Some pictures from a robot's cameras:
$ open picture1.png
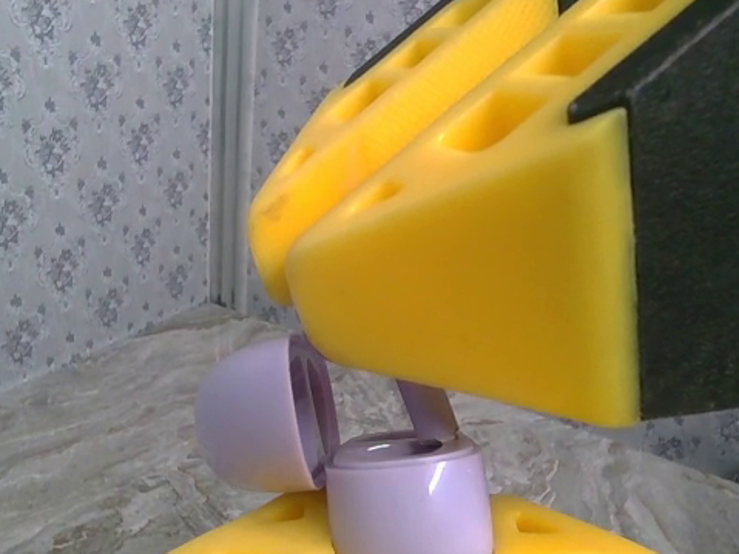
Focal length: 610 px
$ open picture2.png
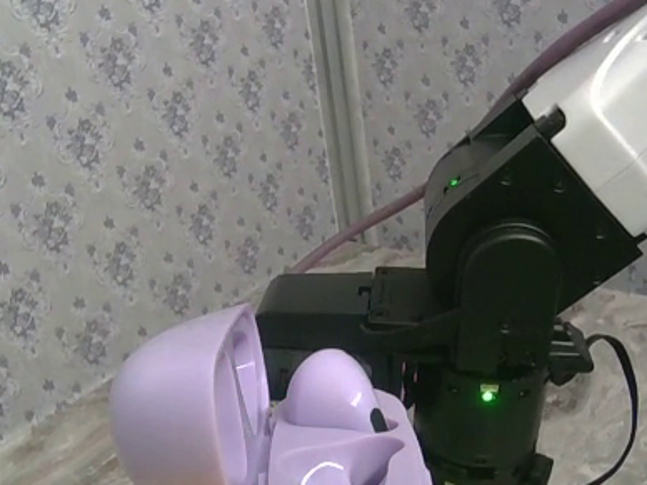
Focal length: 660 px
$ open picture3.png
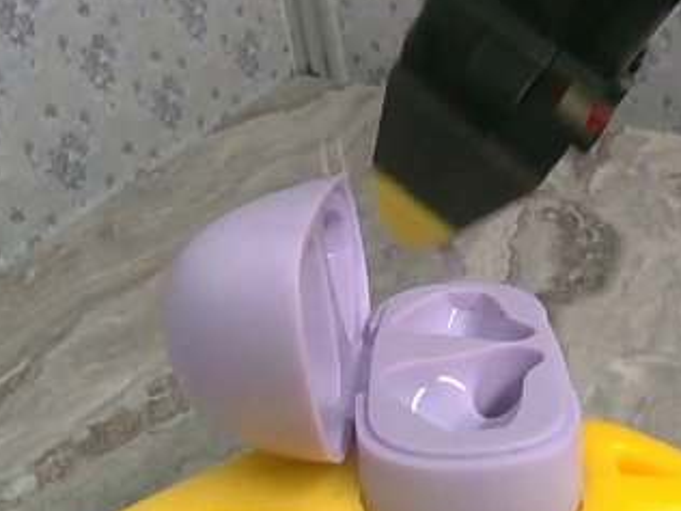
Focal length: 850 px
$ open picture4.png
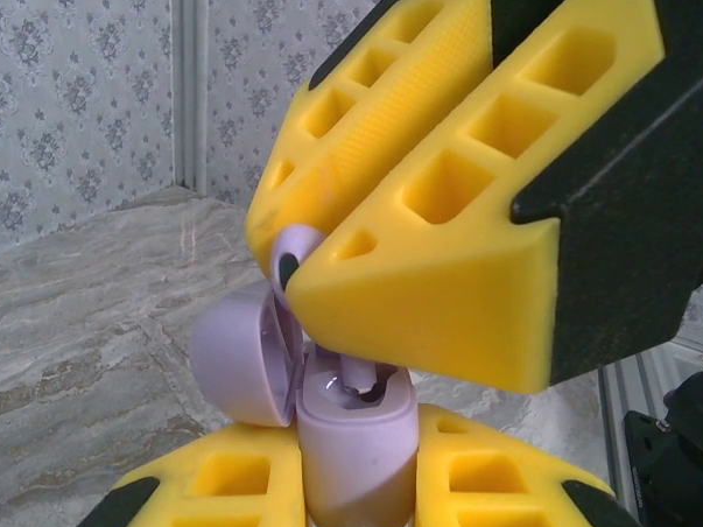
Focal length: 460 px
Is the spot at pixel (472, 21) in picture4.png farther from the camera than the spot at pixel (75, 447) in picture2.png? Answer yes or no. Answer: no
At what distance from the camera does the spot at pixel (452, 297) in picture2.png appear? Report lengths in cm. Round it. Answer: 24 centimetres
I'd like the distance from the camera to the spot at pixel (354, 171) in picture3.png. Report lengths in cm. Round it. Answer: 71 centimetres
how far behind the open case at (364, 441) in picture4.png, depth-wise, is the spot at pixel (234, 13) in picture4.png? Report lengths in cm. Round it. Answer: 64 centimetres
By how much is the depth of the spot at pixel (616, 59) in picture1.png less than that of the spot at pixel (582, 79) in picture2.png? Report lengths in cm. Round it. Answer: 16 centimetres
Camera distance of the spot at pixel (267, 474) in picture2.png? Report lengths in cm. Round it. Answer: 8 centimetres
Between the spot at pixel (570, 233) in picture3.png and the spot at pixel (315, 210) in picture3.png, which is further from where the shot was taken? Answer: the spot at pixel (570, 233) in picture3.png
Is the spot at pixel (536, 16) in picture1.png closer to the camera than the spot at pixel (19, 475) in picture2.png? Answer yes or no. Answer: yes
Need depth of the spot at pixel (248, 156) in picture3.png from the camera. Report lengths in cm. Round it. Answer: 77 centimetres
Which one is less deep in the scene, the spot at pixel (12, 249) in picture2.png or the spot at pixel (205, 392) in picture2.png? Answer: the spot at pixel (205, 392) in picture2.png
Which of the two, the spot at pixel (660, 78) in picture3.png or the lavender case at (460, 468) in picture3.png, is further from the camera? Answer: the spot at pixel (660, 78) in picture3.png
